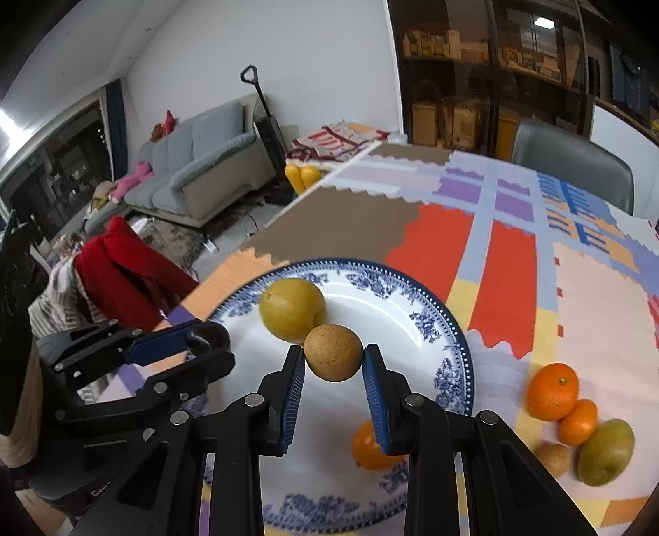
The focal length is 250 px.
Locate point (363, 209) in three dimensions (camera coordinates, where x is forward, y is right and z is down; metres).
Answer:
(0.316, 0.038, -0.096)

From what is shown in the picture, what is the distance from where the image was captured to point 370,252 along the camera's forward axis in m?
0.257

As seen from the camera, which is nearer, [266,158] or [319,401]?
[319,401]

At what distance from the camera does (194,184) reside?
4.512 feet

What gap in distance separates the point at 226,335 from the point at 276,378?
7.4 centimetres

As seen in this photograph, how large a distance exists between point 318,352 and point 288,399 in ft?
0.107

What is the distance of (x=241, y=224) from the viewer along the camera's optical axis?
71.05 inches

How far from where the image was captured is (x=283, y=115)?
5.172 feet

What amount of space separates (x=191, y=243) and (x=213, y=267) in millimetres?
499

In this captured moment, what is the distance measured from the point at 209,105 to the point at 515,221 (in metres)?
2.698

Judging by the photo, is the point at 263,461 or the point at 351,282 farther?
the point at 351,282

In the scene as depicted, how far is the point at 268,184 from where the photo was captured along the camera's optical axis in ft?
6.605

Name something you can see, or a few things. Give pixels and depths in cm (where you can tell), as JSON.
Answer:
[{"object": "blue-patterned white plate", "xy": [444, 333], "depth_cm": 16.8}, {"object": "patchwork tablecloth", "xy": [597, 313]}, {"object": "orange", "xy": [373, 447]}, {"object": "round yellow apple", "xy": [293, 309], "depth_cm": 16.6}, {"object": "speckled tan fruit", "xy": [333, 358], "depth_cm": 11.0}]

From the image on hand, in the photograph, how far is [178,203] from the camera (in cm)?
142.2

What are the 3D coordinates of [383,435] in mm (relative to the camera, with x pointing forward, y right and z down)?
(69, 16, 47)

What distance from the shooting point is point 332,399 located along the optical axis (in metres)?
0.158

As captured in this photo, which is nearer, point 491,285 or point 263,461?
point 263,461

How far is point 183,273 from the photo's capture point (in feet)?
1.313
